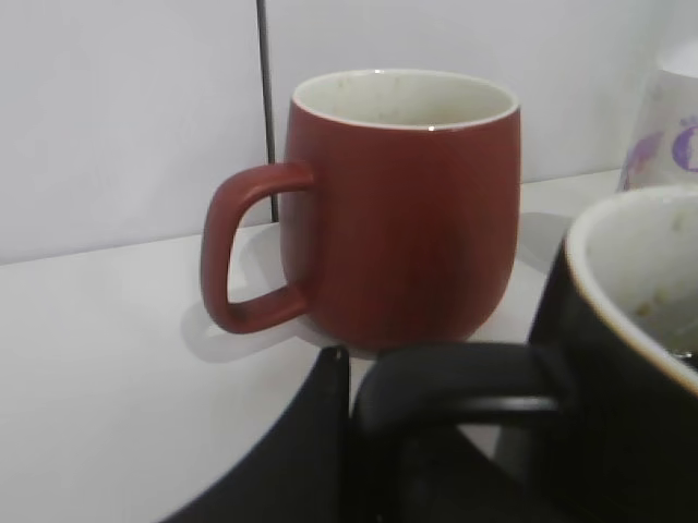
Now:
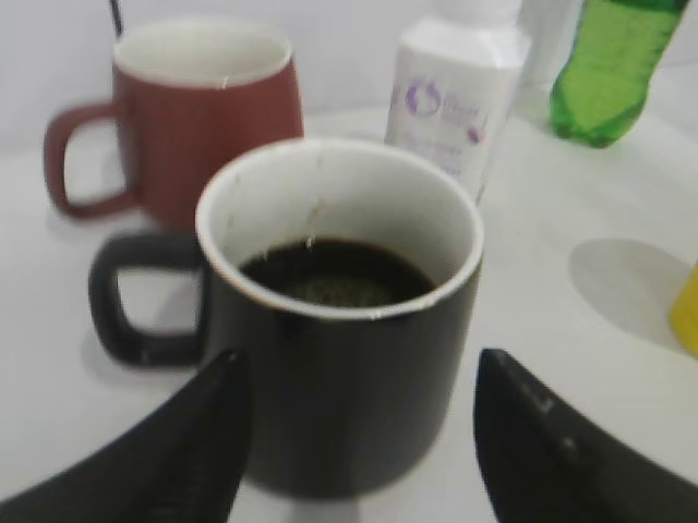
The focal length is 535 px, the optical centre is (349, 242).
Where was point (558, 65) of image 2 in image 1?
out of view
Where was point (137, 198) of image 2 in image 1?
[308, 301]
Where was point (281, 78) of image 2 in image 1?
[506, 126]
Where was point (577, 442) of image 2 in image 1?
on the gripper
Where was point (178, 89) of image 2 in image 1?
[391, 145]
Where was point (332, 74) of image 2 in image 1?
hidden
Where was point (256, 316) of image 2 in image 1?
moved
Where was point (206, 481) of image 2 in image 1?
on the gripper
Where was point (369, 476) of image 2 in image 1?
out of view
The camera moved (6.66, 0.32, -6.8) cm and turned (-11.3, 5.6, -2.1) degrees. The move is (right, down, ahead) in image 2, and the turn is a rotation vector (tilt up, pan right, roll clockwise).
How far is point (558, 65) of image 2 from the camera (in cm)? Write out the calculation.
In image 1: out of view, so can't triangulate
Depth ~ 44.9 cm
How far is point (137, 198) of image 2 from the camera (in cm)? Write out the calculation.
In image 1: (308, 301)
Lens distortion: small
Corrected for the turn = (308, 301) rotated by (11.3, -5.6, 2.1) degrees = (255, 193)
Disparity in x = 255 - 137 = 118 px
Pixels from centre = 255 - 349 = -94 px
Depth = (focal length * move right - pixels from centre * move ahead) / disparity = (535 * 6.66 - (-94) * (-6.8)) / 118 = (3563.1 - 639.2) / 118 = 2923.9 / 118 = 24.8 cm
